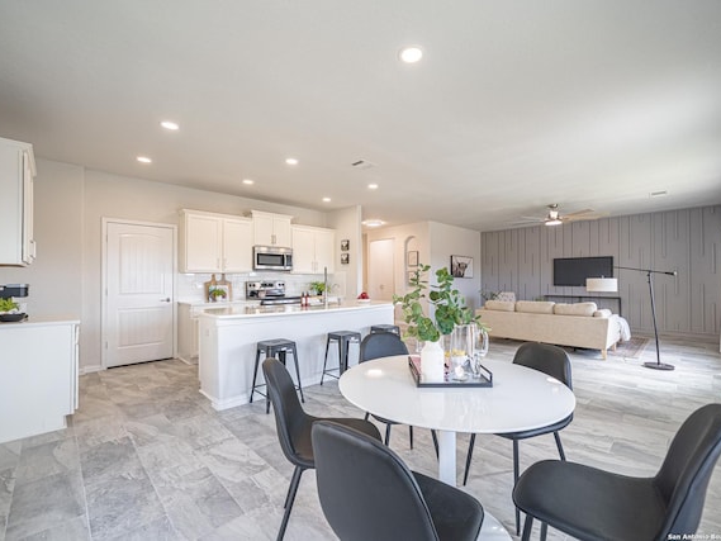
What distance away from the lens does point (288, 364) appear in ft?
13.2

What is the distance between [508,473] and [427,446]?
59 cm

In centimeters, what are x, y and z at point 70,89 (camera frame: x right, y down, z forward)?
(-219, -137, 267)

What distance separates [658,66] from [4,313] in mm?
5168

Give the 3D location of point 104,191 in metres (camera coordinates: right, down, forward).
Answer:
(-3.48, -1.07, 4.80)

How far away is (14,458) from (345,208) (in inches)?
218

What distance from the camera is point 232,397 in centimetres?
345

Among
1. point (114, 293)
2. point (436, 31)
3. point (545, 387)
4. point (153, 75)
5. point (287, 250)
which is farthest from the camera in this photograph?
point (287, 250)

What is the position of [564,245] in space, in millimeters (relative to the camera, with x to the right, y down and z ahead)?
(5261, -652, 8674)

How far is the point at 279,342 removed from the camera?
348 centimetres

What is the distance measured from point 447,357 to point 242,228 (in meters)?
4.69

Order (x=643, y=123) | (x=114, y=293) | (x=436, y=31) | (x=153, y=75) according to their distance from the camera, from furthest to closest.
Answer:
(x=114, y=293) → (x=643, y=123) → (x=153, y=75) → (x=436, y=31)

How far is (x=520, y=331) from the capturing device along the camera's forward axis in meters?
6.08

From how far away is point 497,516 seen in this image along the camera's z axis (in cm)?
181

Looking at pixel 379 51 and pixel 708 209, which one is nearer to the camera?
pixel 379 51

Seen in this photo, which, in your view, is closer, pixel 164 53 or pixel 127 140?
pixel 164 53

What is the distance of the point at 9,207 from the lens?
2.77 metres

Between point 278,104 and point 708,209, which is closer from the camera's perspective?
point 278,104

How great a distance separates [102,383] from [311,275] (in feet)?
12.2

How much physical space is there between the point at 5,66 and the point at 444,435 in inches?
143

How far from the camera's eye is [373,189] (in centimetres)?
546

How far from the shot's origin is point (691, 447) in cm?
109

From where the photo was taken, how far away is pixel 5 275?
4.06m
